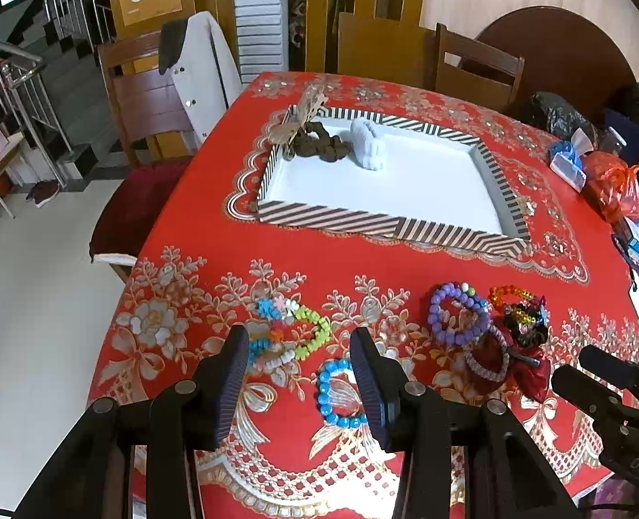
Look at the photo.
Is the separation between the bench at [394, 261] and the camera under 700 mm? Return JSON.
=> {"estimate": true}
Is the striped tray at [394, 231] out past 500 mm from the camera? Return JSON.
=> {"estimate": false}
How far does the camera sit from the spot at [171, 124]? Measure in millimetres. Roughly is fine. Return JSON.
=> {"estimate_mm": 799}
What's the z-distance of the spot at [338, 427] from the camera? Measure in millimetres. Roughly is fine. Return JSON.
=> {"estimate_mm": 199}
